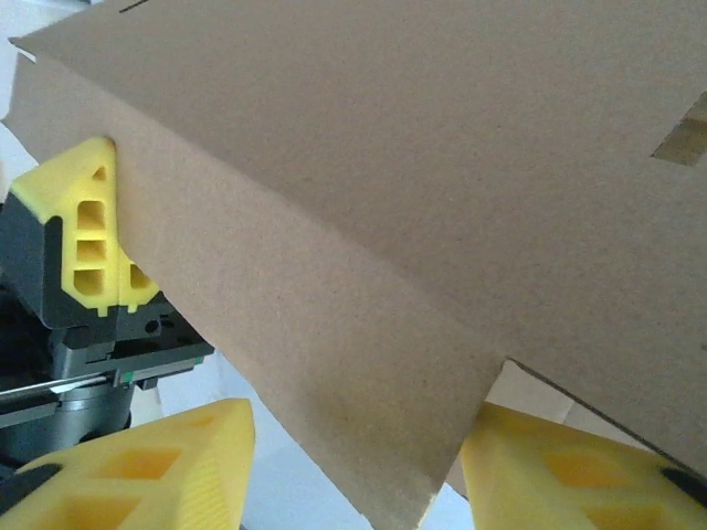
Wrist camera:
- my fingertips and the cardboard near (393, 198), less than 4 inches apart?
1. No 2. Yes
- 2
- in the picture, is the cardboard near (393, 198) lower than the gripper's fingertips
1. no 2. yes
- 1
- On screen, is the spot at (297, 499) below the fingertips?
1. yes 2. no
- 1
